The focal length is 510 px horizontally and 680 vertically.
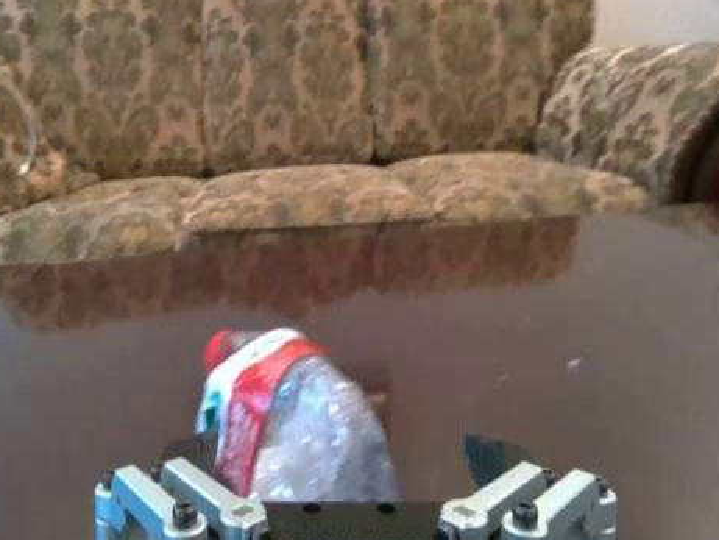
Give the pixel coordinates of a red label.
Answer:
(250, 408)

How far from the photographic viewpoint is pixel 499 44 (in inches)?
66.25

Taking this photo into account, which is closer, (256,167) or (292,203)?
(292,203)

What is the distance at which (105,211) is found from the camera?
3.591 ft

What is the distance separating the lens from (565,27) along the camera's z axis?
1.724m

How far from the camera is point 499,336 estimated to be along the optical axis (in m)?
0.437

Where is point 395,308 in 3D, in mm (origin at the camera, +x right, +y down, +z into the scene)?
(33, 27, 494)

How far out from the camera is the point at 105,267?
622 mm

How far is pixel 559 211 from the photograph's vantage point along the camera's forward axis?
116.4cm

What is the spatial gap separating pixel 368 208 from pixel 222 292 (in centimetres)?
59.8

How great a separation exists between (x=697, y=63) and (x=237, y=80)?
3.974 feet

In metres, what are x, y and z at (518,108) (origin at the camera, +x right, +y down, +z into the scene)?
(0.512, -0.394, 1.712)

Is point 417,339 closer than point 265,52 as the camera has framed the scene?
Yes

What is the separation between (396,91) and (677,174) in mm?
790

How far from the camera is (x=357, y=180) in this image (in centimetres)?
128.3

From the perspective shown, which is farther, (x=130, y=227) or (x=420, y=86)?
(x=420, y=86)

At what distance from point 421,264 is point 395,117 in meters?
1.118

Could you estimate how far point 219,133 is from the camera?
1.577 metres
